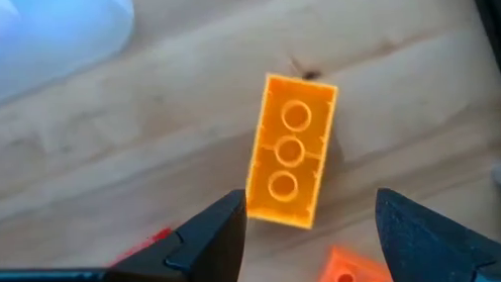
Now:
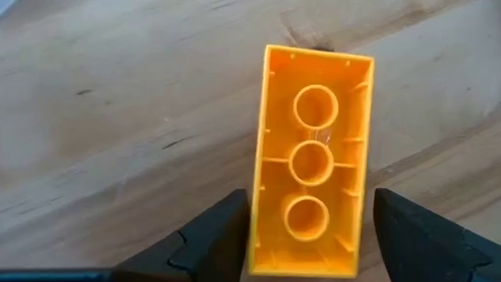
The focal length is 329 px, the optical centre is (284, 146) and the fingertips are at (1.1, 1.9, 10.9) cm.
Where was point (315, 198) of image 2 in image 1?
[291, 175]
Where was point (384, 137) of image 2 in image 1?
[356, 137]
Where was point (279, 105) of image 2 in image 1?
[273, 112]
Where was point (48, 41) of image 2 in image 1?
[142, 67]
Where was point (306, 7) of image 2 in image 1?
[305, 43]
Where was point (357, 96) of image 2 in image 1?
[324, 110]
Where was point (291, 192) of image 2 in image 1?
[276, 169]
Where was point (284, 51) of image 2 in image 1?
[279, 79]
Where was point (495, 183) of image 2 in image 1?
[444, 175]
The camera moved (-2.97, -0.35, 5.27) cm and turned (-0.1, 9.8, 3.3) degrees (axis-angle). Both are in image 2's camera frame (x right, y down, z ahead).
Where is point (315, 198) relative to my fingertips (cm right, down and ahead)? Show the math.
Same point in image 1: (291, 175)
Lens distortion: small
With the camera's turn undone = (291, 175) rotated by (0.1, -9.8, -3.3) degrees = (236, 176)
Parallax in x = 236 - 315 = -79 px
Pixels from centre = 236 - 284 = -48 px
Depth = (focal length * move right - pixels from centre * move ahead) / parallax = (329 * (-2.97) - (-48) * 5.27) / (-79) = (-977.13 - (-252.96)) / (-79) = -724.17 / (-79) = 9.2 cm
Right of the camera = (x - centre x) * depth / focal length = (315 - 284) * 9.2 / 329 = 0.9 cm
Down from the camera = (y - centre y) * depth / focal length = (198 - 146) * 9.2 / 329 = 1.5 cm
From the fingertips = (right, down, depth) - fingertips = (0.9, 1.5, 9.2) - (1.1, 1.9, 10.9) = (-0.2, -0.4, -1.7) cm
If I closed now, would that point be between the fingertips? maybe
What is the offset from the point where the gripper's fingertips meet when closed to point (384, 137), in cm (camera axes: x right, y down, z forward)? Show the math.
Same point in image 1: (356, 137)
Lens distortion: small
With the camera's turn undone = (356, 137) rotated by (0.1, -9.8, -3.3) degrees = (298, 134)
Parallax in x = 298 - 384 = -86 px
Pixels from centre = 298 - 284 = 14 px
Depth = (focal length * move right - pixels from centre * move ahead) / parallax = (329 * (-2.97) - 14 * 5.27) / (-86) = (-977.13 - 73.78) / (-86) = -1050.91 / (-86) = 12.2 cm
Right of the camera = (x - centre x) * depth / focal length = (384 - 284) * 12.2 / 329 = 3.7 cm
Down from the camera = (y - centre y) * depth / focal length = (137 - 146) * 12.2 / 329 = -0.3 cm
From the fingertips = (right, down, depth) - fingertips = (3.7, -0.3, 12.2) - (1.1, 1.9, 10.9) = (2.6, -2.2, 1.3) cm
If I closed now, would that point be between the fingertips? no
